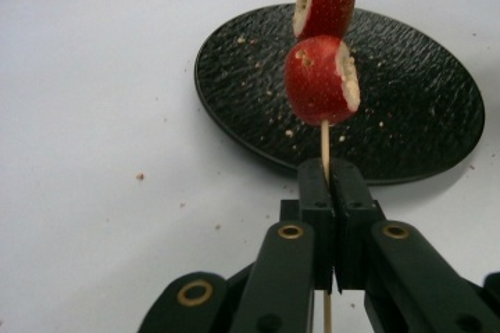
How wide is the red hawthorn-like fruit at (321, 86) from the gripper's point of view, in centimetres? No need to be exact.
2 centimetres

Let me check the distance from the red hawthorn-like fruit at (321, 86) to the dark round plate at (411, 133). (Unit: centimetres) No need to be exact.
13 centimetres

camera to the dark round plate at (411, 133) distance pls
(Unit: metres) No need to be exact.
0.20 metres

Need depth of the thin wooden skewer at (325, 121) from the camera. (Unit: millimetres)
97 millimetres

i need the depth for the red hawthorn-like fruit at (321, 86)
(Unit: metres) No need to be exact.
0.09 metres

